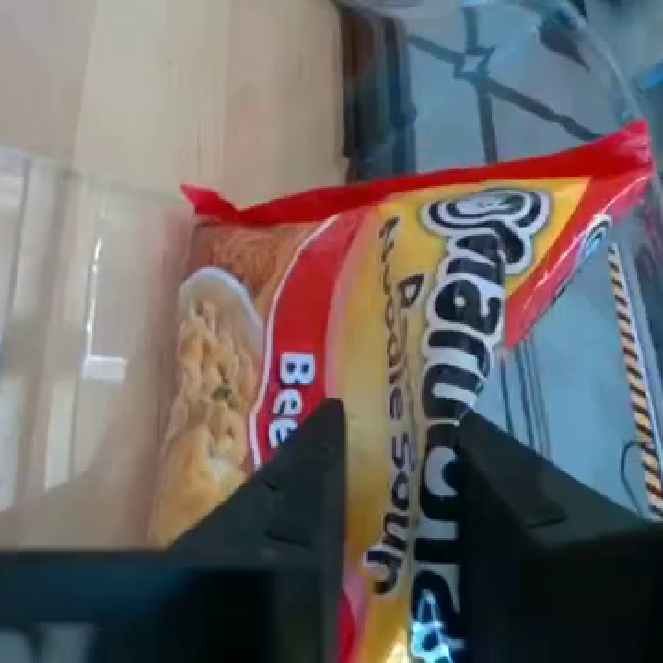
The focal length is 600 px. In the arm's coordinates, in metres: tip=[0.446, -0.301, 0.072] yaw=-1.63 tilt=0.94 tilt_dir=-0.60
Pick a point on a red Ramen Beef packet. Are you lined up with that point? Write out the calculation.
Red Ramen Beef packet: pixel (424, 350)
Going straight down, the gripper lands at: (372, 435)
Offset right in the image: about -0.005 m (measured parallel to the ground, though from here the point appears right of the landing spot)
Offset up in the image: about 0.010 m
Image right, in the arm's axes = (cos(yaw), sin(yaw)) = (cos(-1.63), sin(-1.63)) = (-0.059, -0.998)
Image up, in the arm's axes = (-sin(yaw), cos(yaw)) = (0.998, -0.059)
Move = offset right * image right + offset up * image up = -0.005 * (-0.059, -0.998) + 0.010 * (0.998, -0.059) = (0.010, 0.004) m
Goal = tip + move = (0.446, -0.301) + (0.010, 0.004) = (0.456, -0.297) m
Length of the move = sqrt(0.010^2 + 0.004^2) = 0.011 m
Lined up (within 0.02 m)? 0.011 < 0.02, so yes
